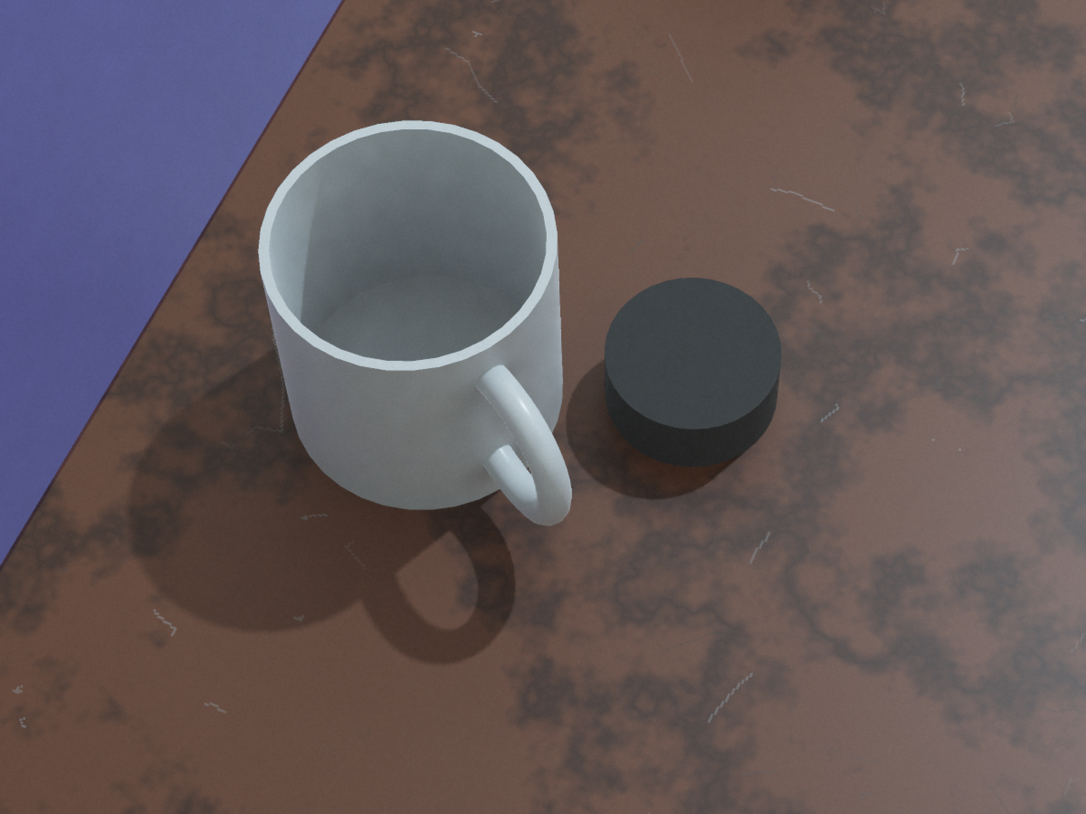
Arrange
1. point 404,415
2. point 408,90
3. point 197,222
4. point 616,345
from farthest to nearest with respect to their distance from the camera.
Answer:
point 197,222 → point 408,90 → point 616,345 → point 404,415

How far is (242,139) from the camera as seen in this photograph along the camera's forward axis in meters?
1.46

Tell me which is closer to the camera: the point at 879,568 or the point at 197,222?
the point at 879,568

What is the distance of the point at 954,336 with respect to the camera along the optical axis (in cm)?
81.3

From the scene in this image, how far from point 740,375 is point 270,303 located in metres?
0.15

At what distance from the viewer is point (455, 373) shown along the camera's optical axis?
0.72 metres

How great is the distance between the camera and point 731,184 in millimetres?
844

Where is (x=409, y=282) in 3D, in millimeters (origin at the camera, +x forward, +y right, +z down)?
(823, -42, -39)

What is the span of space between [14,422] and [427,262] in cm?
54.0

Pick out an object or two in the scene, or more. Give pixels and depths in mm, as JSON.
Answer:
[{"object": "cylinder", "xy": [691, 372], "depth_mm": 781}]

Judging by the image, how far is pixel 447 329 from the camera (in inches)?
32.05

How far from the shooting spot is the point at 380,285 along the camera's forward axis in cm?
82.3

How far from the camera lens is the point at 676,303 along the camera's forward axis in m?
0.79

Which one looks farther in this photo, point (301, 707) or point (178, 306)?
point (178, 306)

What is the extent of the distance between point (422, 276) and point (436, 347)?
27mm

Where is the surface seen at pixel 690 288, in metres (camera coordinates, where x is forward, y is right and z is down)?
(0.796, 0.045, -0.036)

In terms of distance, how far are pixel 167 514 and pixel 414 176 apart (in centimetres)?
12.7

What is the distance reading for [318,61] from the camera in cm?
87.3
